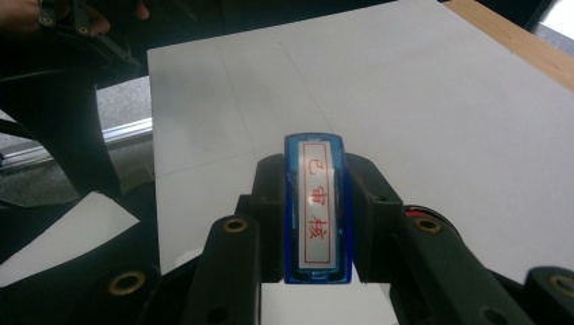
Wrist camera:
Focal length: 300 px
Is the point at [271, 179] further back in the scene than the point at [274, 152]? Yes or no?
Answer:
no
How far would I have to move to get from the point at [274, 152] to the point at [307, 159] in a straight line? A rough figure will do.
Answer:
~9 inches
Range to the stamp located at [318, 209]? A rough figure will do.
Answer:
~3 inches
The point at [290, 286] — depth? A rough figure will do.
Answer:
~9 inches
how far is the stamp located at [318, 209] from the point at [290, 286] in real life
A rough figure will do.
Answer:
~7 inches
Guess how far the point at [224, 172] is from the lens. A rough figure will do.
Answer:
~12 inches
checking depth order, the point at [307, 159] or the point at [136, 171] nearer the camera?
Answer:
the point at [307, 159]
Give me the range from the camera to the point at [275, 183]. A rough figure will do.
Answer:
~3 inches
